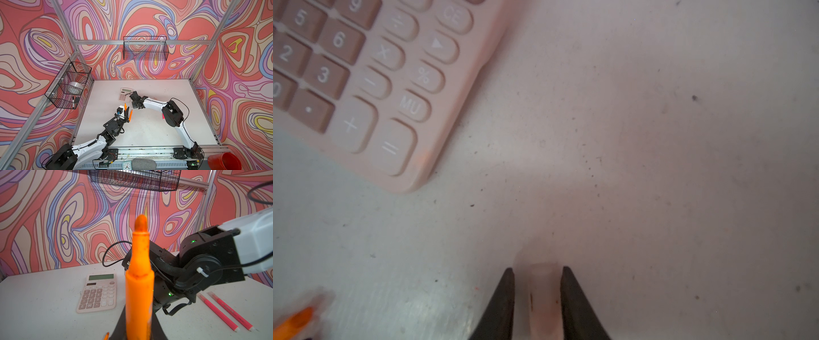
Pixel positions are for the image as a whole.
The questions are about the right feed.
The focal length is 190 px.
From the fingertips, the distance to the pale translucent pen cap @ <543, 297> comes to 0.013 m.
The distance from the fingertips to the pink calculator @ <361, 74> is 0.121 m.
